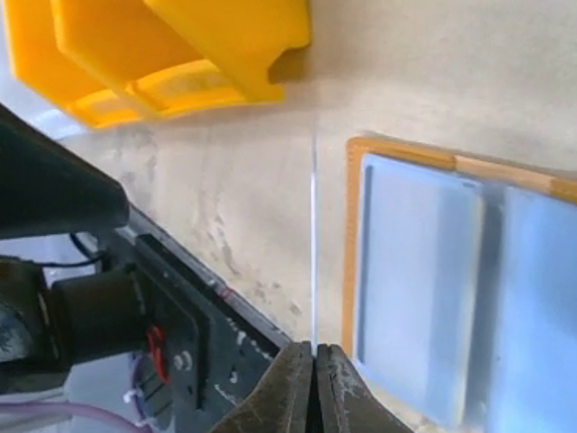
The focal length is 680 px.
Q1. closer to camera: point <421, 85> or point <132, 5>? Tell me briefly.
A1. Comparing point <421, 85> with point <132, 5>, the nearer to the camera is point <421, 85>.

Q2. How far off is point <275, 13> from whoever took this picture (m)? Tell me briefly.
A2. Point <275, 13> has a depth from the camera of 0.290 m.

Q3. what is distance of point <183, 360> to the camera
(in m) Tell me briefly.
A3. Looking through the camera, point <183, 360> is about 0.449 m away.

Q4. Which is closer to where the photo was taken from, point <501, 93> or point <124, 338>? Tell me briefly.
A4. Depth-wise, of point <501, 93> and point <124, 338>, the nearer is point <501, 93>.

Q5. the camera and point <433, 310> more than 0.4 m apart? Answer yes or no.
A5. no

Q6. If you measured straight from point <421, 85> to point <124, 338> with a ruler, what would you get (m)? Tell me briefly.
A6. Point <421, 85> and point <124, 338> are 0.320 m apart.

